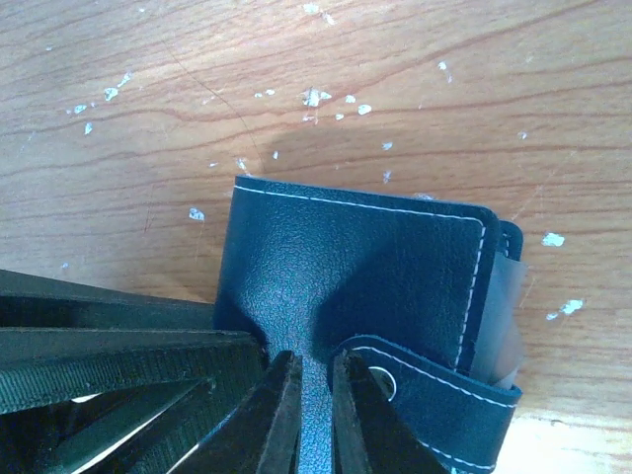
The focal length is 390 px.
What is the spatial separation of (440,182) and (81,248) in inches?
5.39

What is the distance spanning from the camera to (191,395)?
0.10 m

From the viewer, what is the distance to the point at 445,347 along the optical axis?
0.298ft

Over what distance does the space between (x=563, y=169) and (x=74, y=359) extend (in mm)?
122

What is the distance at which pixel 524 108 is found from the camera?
10.0 cm

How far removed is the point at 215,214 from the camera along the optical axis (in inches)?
5.19

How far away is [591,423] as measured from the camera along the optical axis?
0.323 ft

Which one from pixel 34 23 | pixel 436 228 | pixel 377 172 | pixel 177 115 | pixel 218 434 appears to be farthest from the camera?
pixel 34 23

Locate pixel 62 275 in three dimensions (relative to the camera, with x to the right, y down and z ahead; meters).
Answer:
(-0.103, 0.016, 0.156)

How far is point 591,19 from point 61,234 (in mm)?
190

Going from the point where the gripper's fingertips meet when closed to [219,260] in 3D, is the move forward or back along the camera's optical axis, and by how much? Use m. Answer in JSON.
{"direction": "forward", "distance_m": 0.036}

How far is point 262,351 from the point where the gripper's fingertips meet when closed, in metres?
0.02

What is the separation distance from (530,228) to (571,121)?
29 millimetres

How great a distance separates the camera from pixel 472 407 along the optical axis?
8.9 cm

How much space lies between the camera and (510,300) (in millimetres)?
96

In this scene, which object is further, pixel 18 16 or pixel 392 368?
pixel 18 16

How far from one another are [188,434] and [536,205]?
0.11 m

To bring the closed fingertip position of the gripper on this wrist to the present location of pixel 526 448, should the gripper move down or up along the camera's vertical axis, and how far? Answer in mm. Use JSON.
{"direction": "down", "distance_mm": 25}

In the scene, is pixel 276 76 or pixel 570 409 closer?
pixel 570 409

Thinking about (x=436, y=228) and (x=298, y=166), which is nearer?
(x=436, y=228)

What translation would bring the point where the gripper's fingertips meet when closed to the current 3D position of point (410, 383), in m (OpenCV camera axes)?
(0.021, 0.003, -0.003)

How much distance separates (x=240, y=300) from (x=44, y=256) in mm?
103

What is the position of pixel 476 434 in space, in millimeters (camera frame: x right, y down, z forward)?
(37, 46, 89)

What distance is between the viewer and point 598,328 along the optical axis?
97mm

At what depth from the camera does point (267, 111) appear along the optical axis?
124 millimetres

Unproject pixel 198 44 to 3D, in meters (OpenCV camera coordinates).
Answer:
(-0.040, -0.065, 0.131)

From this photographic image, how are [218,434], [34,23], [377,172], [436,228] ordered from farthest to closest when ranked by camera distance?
[34,23]
[377,172]
[436,228]
[218,434]
